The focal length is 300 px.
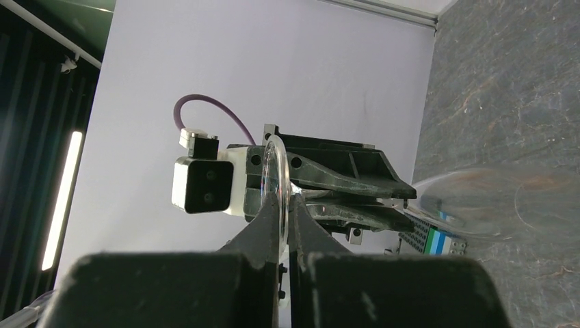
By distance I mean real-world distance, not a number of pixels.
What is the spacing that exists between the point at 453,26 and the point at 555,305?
665 millimetres

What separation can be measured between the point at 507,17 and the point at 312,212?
0.65m

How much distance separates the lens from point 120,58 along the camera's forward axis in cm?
83.3

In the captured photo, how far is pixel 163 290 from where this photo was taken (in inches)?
1.27

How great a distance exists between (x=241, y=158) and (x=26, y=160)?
8.341 ft

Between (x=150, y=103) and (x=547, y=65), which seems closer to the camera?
(x=547, y=65)

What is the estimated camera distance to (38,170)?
216.2 centimetres

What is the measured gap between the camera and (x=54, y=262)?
2.52 m

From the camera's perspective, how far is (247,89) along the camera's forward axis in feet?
2.85

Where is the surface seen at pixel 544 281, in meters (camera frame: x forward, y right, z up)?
(0.410, 0.358, -0.163)

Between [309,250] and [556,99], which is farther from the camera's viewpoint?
[556,99]

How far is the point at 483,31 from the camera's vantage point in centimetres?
64.0

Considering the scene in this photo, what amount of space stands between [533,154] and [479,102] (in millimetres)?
187

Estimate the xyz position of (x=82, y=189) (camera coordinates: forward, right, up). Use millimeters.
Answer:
(822, -578, -69)

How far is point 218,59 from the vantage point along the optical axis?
86.0cm

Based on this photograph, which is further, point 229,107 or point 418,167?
point 229,107

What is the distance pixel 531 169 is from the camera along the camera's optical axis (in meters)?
0.46

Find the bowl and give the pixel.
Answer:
[492, 201]
